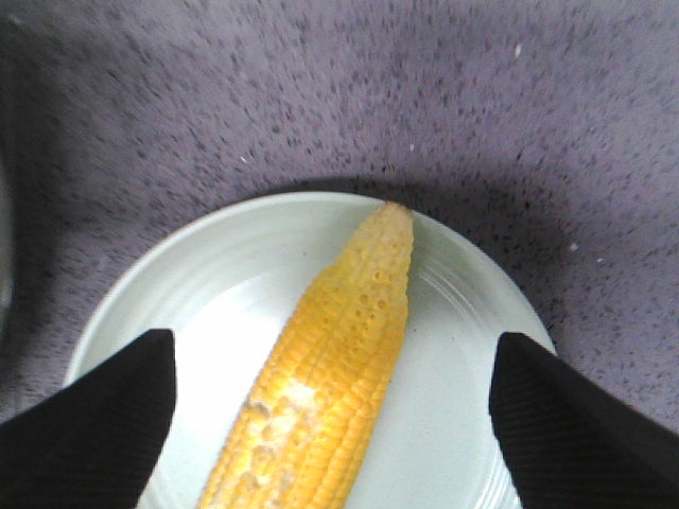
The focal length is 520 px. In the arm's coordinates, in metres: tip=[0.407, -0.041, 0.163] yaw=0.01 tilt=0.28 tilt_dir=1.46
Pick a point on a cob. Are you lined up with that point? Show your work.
Cob: at (330, 383)
Spot straight below the gripper: (327, 326)
Gap right in the image ≈ 0.001 m
Gap up in the image ≈ -0.017 m
Image right, in the arm's axes = (cos(yaw), sin(yaw)) = (cos(0.01), sin(0.01)) = (1.000, 0.010)
Image up, in the arm's axes = (-sin(yaw), cos(yaw)) = (-0.010, 1.000)
Move = gap right · image right + gap up · image up = 0.001 · (1.000, 0.010) + (-0.017) · (-0.010, 1.000) = (0.001, -0.017) m
Target = tip + move = (0.407, -0.041) + (0.001, -0.017) = (0.408, -0.058) m
Distance to move = √(0.001² + (-0.017)²) = 0.017 m
Lined up (within 0.02 m)? 0.017 < 0.02, so yes
